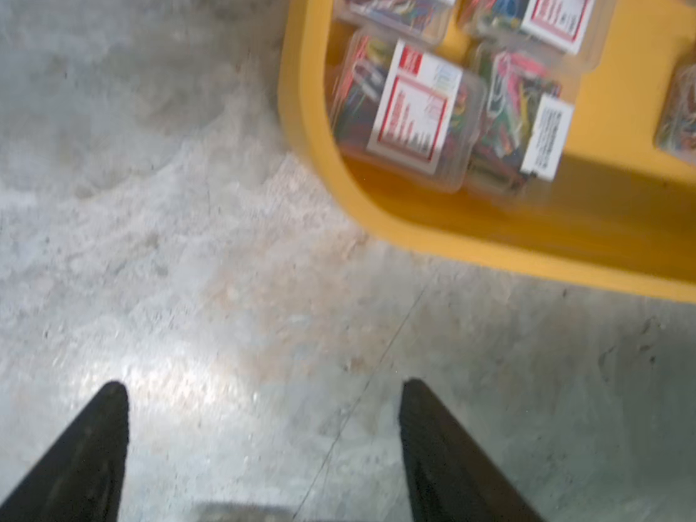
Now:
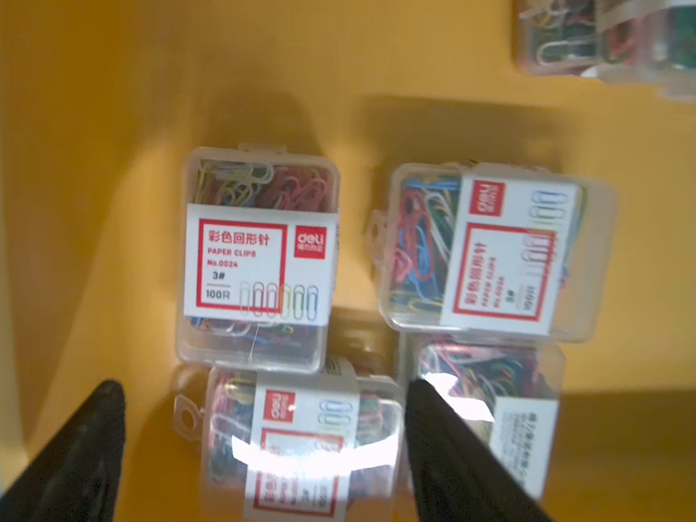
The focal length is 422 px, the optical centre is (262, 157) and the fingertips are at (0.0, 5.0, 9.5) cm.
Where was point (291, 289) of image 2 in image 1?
out of view
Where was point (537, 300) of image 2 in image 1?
[576, 27]
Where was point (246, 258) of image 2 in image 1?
out of view
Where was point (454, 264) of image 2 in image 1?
out of view
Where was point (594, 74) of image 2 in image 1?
out of view
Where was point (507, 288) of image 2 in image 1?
[562, 11]
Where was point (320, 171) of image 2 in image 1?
out of view
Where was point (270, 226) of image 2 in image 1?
out of view
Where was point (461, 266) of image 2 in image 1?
out of view
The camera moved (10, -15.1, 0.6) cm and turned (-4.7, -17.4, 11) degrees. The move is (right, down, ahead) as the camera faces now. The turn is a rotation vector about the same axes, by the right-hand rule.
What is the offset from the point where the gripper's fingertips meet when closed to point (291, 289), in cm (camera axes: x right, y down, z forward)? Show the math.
In image 1: out of view, so can't triangulate
Depth: about 14.3 cm
Right of the camera: about 1.0 cm
Down from the camera: about 4.2 cm
From the fingertips = (right, down, depth) - fingertips = (1.0, 4.2, 14.3) - (0.0, 5.0, 9.5) = (1.0, -0.8, 4.8) cm
Between the fingers? no
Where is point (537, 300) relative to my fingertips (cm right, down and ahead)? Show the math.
In image 1: (576, 27)
Lens distortion: small
Corrected for the turn = (576, 27) rotated by (4.7, 17.4, -11) degrees = (812, -165)
Shift in y = -165 - 300 = -465 px
Pixels from centre = -165 - 157 = -322 px
Depth = (focal length * move down - pixels from centre * move ahead) / shift = (422 * (-15.1) - (-322) * 0.6) / (-465) = (-6372.2 - (-193.2)) / (-465) = -6179 / (-465) = 13.3 cm
Right of the camera: about 8.7 cm
Down from the camera: about 4.2 cm
From the fingertips = (right, down, depth) - fingertips = (8.7, 4.2, 13.3) - (0.0, 5.0, 9.5) = (8.7, -0.8, 3.8) cm
Between the fingers? no
